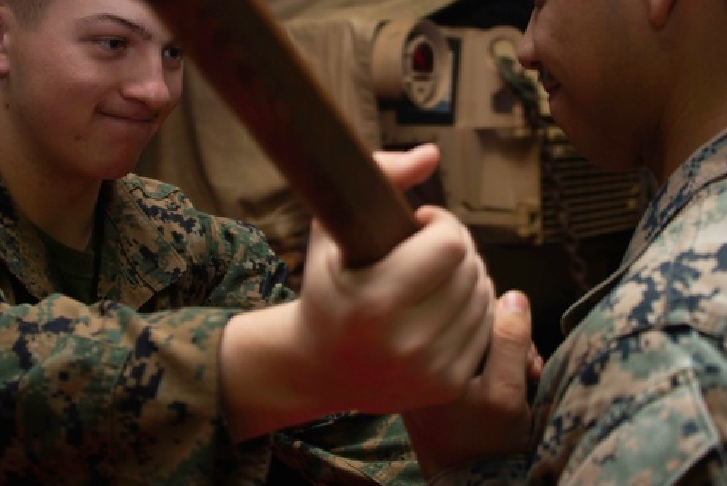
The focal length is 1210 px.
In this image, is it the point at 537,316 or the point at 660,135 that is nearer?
the point at 660,135

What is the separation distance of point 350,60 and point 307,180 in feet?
14.3

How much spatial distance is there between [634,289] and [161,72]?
90cm

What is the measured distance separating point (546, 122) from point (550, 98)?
3964 millimetres

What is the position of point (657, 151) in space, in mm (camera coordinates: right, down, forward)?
(321, -100, 1313)

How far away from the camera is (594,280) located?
6.56 m

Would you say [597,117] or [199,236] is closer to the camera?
[597,117]

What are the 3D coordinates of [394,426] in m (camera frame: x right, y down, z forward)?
(0.04, 0.27, 1.77)

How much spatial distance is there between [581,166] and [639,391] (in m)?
4.83

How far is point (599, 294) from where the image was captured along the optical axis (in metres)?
1.29

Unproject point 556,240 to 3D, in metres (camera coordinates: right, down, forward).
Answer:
(0.90, -0.01, 5.63)

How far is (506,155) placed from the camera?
534 centimetres

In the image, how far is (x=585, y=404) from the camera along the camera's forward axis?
102 centimetres

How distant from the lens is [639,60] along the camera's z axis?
1235mm

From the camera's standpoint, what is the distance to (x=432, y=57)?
17.6 ft

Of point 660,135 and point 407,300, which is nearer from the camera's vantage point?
point 407,300

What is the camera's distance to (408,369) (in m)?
1.01

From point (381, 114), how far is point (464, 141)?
43cm

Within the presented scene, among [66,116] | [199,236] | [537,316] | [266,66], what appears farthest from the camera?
[537,316]

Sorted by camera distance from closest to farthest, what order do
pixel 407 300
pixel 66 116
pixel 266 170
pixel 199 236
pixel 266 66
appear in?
pixel 266 66 < pixel 407 300 < pixel 66 116 < pixel 199 236 < pixel 266 170

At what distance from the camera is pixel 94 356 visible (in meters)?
1.15

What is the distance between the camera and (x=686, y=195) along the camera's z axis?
1.22 metres

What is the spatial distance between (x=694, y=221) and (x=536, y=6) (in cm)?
33
